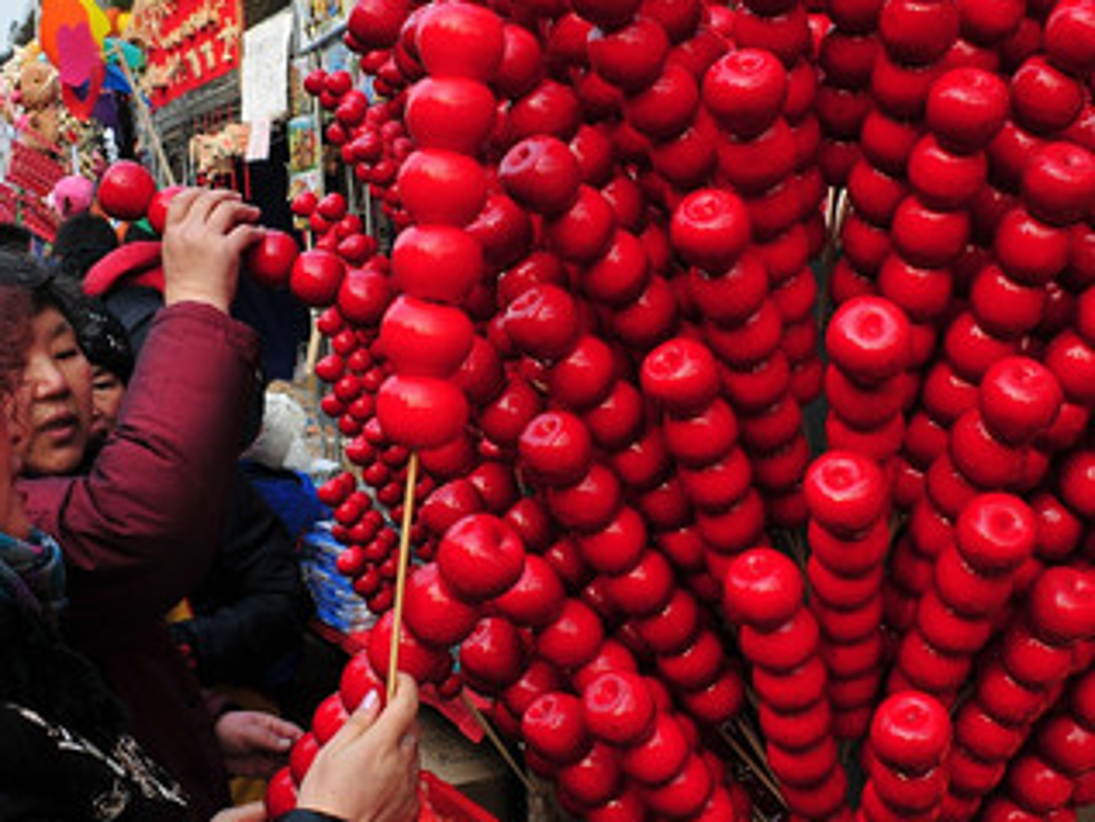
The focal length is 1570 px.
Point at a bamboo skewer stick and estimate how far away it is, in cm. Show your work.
Position in the image: (402, 581)
Opposite edges: (388, 699), (412, 454)
Size in pixels = √((412 - 388)² + (699 - 454)²) = 246 px
Physical size ≈ 12.1 cm
Depth = focal length · physical size / size in pixels = 1570 · 12.1 / 246 = 77.2 cm
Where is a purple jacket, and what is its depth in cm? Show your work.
Position in the image: (157, 530)
Opposite edges: (139, 740), (177, 305)
Size in pixels = √((177 - 139)² + (740 - 305)²) = 437 px
Physical size ≈ 29.4 cm
Depth = focal length · physical size / size in pixels = 1570 · 29.4 / 437 = 105.6 cm
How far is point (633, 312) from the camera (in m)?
0.735
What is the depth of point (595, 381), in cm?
72.7
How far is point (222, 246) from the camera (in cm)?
96.6
